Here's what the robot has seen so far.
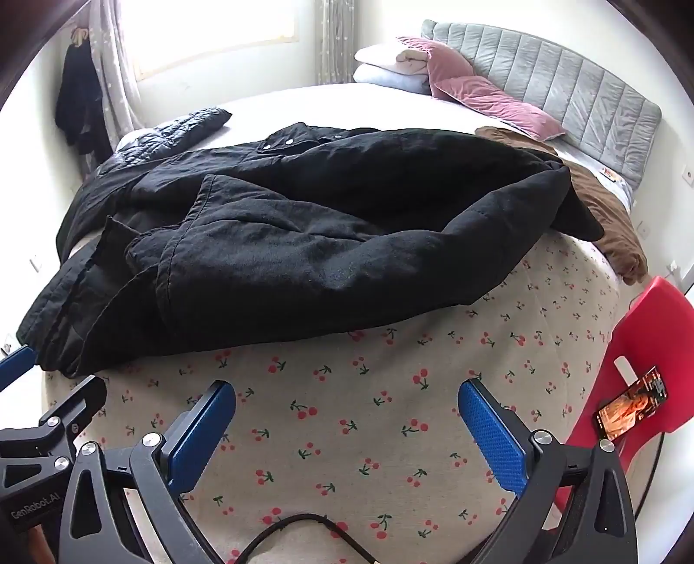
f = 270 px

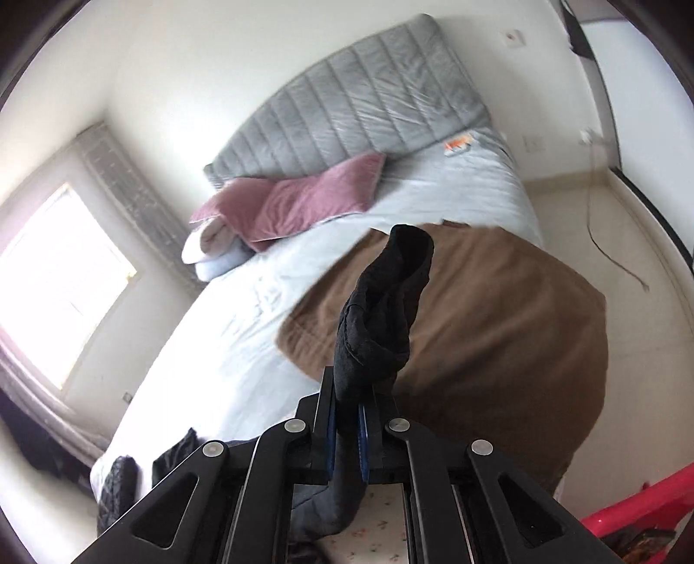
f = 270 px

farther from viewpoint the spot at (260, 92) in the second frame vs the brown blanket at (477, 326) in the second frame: the spot at (260, 92) in the second frame
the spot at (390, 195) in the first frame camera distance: 9.5 inches
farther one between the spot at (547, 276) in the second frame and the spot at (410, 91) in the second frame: the spot at (410, 91) in the second frame
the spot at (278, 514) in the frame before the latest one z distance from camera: 5.2 inches
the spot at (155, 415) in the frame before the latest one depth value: 6.2 inches
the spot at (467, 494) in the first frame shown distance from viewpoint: 5.6 inches
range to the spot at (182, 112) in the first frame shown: 59.3 inches
